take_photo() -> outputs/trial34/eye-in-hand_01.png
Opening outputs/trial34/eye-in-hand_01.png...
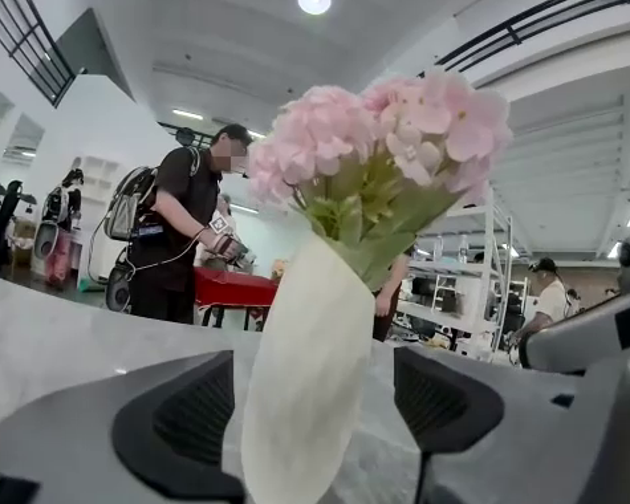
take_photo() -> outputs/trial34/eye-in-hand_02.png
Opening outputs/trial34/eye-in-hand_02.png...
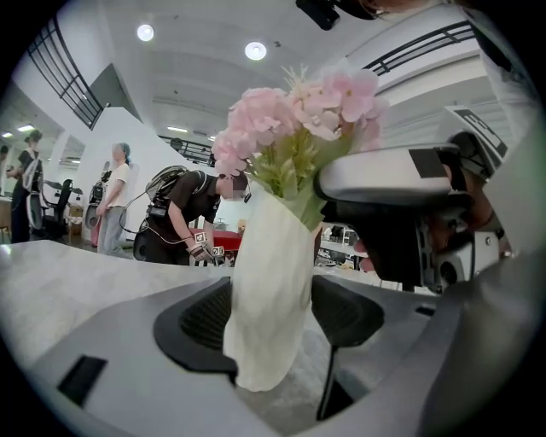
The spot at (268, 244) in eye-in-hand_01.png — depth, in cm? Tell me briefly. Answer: Approximately 597 cm.
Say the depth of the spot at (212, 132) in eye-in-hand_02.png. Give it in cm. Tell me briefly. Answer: Looks like 609 cm.
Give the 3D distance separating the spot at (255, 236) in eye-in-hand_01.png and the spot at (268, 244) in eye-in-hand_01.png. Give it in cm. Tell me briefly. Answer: Estimated: 48 cm.
